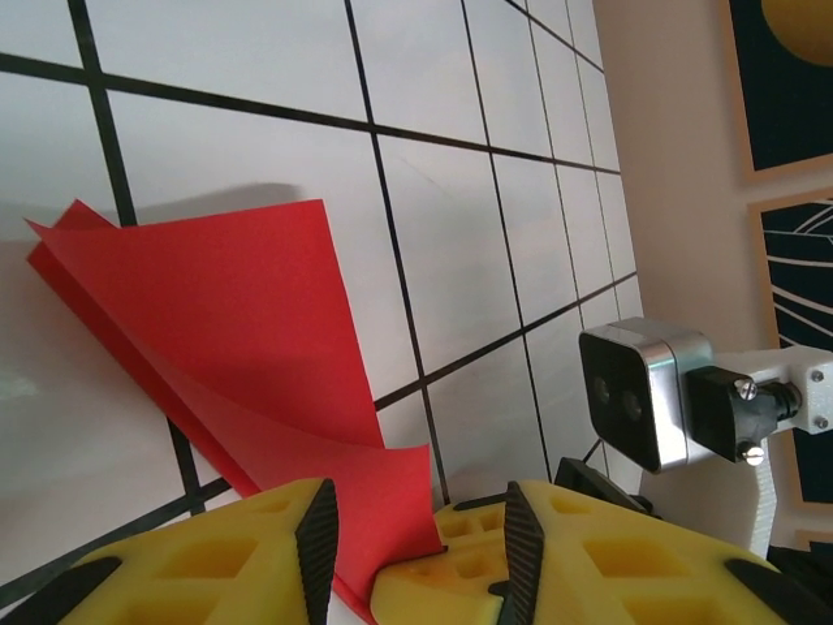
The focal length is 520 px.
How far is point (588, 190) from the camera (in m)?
0.418
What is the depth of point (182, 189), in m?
0.130
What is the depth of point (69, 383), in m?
0.105
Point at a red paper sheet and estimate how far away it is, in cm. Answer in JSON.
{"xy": [221, 311], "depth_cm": 13.1}
